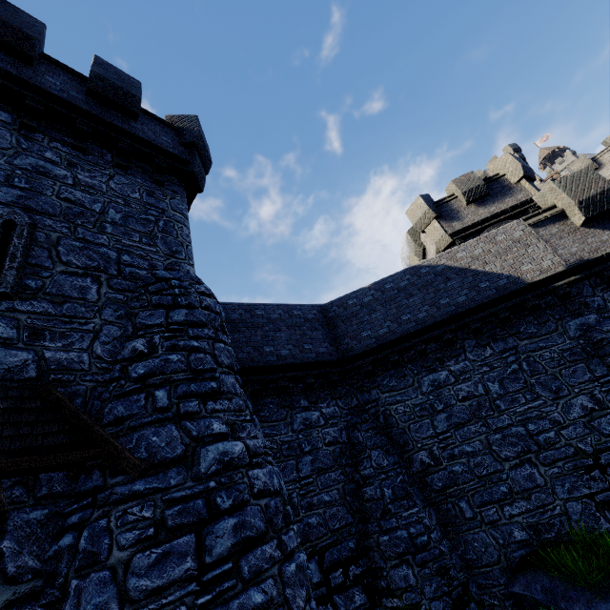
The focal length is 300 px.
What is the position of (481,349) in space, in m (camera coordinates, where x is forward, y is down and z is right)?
(10.52, 1.53, 6.10)

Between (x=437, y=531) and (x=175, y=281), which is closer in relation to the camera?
(x=175, y=281)

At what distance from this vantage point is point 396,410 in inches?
414

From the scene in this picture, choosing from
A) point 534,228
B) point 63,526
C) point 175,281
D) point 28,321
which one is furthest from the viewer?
point 534,228

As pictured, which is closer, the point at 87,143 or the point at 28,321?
the point at 28,321

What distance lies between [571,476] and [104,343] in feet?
39.7

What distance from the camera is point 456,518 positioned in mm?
8789

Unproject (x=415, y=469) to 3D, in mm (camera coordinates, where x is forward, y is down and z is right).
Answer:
(9617, 5184, 3471)

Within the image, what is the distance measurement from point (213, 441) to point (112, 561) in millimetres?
1820

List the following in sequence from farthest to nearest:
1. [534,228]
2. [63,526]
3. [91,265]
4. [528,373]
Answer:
[534,228] > [528,373] > [91,265] > [63,526]

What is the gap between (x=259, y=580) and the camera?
4.20 metres

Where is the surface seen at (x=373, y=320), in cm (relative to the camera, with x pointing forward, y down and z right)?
(1170, 60, 261)

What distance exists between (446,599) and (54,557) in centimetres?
806

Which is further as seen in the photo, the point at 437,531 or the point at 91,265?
the point at 437,531

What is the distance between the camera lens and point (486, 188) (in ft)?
55.9

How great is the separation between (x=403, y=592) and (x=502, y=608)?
2.87 metres

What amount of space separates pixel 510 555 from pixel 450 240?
13.6 meters

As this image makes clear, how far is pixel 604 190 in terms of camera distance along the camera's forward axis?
10445mm

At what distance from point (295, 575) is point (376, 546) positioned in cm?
454

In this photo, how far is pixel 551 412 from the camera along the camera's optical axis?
30.0 ft

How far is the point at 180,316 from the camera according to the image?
6.62 metres

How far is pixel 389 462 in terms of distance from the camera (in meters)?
9.32

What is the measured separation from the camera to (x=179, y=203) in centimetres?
952
